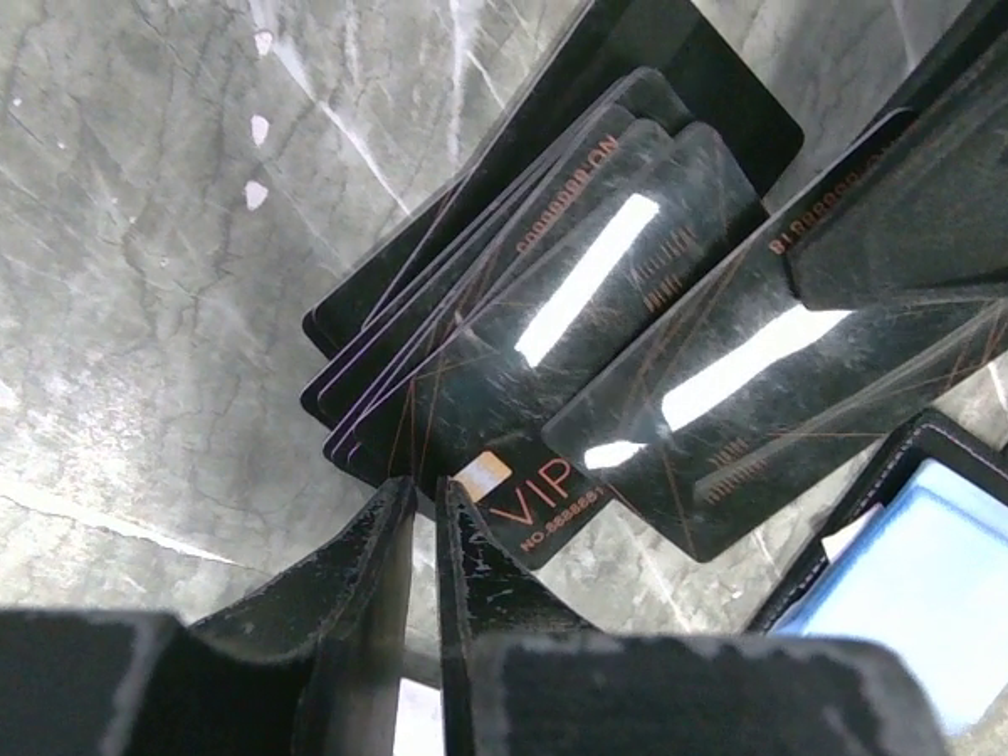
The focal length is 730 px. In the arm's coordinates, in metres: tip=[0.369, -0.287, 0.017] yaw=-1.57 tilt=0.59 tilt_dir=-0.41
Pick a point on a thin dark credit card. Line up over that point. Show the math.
Thin dark credit card: at (560, 323)
Spot straight below the gripper: (414, 478)
Offset right in the picture ≈ 0.025 m
Offset up in the picture ≈ 0.036 m
Picture right, in the arm's axes = (cos(yaw), sin(yaw)) = (cos(-1.57), sin(-1.57)) = (0.001, -1.000)
Picture up, in the arm's axes = (-sin(yaw), cos(yaw)) = (1.000, 0.001)
Move = offset right × picture right + offset up × picture up = 0.025 × (0.001, -1.000) + 0.036 × (1.000, 0.001) = (0.036, -0.025) m
Target = tip + move = (0.369, -0.287) + (0.036, -0.025) = (0.405, -0.312) m
Distance to move = √(0.036² + (-0.025)²) = 0.044 m
Lined up to begin with (within 0.02 m)? 0.044 ≥ 0.02, so no
